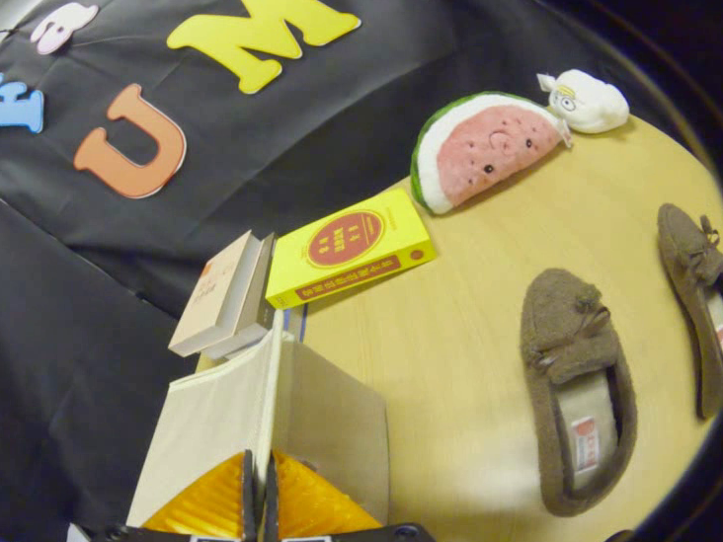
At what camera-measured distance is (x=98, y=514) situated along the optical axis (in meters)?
0.40

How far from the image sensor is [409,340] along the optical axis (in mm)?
390

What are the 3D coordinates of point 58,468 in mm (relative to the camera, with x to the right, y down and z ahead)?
(-804, 634, 394)

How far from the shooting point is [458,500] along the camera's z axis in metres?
0.20

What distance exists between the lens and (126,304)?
2.686 ft

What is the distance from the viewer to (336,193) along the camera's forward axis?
0.75 meters

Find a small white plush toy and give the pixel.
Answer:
[585, 101]

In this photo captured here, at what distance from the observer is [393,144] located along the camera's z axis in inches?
26.84

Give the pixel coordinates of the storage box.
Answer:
(337,427)

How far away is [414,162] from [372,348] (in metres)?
0.34

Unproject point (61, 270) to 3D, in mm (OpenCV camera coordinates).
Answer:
(-898, -41, 655)

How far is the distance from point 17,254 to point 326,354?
0.99m

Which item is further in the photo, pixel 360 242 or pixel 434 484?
pixel 360 242

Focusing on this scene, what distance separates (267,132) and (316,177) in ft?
0.55

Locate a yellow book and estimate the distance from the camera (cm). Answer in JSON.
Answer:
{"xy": [349, 246], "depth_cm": 48.3}

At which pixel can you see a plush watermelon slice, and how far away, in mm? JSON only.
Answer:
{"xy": [483, 149], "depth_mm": 416}

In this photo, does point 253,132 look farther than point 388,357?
Yes

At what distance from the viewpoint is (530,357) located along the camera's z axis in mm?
261

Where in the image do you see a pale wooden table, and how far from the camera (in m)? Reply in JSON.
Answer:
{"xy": [450, 363], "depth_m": 0.330}

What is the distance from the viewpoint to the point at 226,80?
54.6 centimetres

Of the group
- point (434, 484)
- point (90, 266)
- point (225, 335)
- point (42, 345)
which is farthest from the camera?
point (90, 266)

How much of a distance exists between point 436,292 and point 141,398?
0.93m
